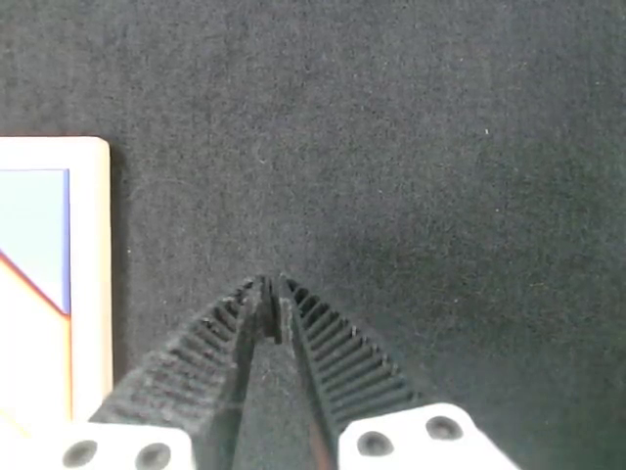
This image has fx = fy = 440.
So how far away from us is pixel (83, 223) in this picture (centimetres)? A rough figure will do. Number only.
15
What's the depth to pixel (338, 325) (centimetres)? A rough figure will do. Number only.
11
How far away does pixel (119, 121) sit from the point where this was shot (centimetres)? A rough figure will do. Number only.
16
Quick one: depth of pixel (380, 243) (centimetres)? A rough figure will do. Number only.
15
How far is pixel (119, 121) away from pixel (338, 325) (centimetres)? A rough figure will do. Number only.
11
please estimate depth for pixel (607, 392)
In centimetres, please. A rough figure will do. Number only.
15
